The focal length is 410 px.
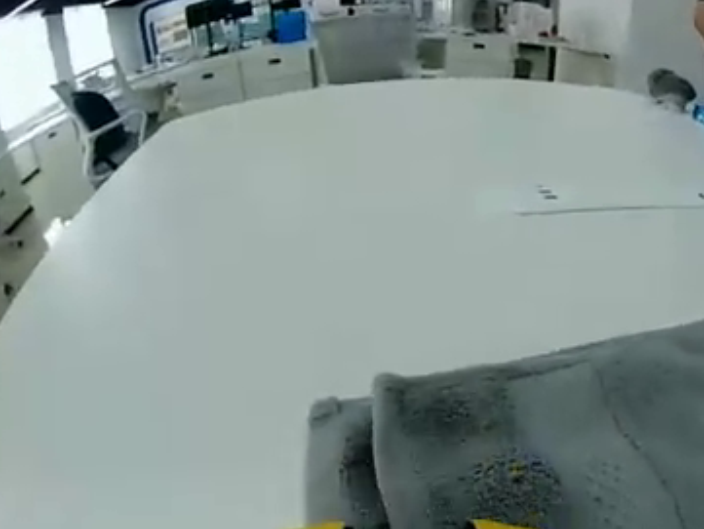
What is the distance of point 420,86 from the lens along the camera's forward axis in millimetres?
729

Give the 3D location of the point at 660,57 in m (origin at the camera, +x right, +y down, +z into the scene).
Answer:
(2.034, -1.619, 2.057)

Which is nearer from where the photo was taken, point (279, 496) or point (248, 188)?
point (279, 496)

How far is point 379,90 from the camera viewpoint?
2.371 feet

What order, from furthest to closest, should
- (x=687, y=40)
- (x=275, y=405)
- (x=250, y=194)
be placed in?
1. (x=687, y=40)
2. (x=250, y=194)
3. (x=275, y=405)

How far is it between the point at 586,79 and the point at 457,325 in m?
3.156

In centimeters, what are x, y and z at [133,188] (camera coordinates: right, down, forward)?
(-28.8, -10.9, 48.2)

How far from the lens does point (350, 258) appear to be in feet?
0.899

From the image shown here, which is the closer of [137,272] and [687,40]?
[137,272]

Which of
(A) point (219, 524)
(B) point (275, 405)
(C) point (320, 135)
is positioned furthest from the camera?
(C) point (320, 135)

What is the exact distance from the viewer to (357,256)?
0.275 meters

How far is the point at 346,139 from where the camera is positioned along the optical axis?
491 millimetres

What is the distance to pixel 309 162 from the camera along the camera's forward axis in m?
0.437

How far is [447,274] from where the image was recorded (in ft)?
0.818

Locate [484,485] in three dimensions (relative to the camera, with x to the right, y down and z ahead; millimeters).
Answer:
(46, 79, 128)

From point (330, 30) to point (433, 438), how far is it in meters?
2.277

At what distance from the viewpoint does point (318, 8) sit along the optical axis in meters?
3.024

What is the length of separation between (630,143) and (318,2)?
11.133 feet

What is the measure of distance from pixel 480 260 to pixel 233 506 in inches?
7.98

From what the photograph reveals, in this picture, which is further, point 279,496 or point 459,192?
point 459,192

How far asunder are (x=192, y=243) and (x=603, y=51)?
3.208 metres

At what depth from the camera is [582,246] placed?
0.262 meters

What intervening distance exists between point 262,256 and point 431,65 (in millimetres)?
2423
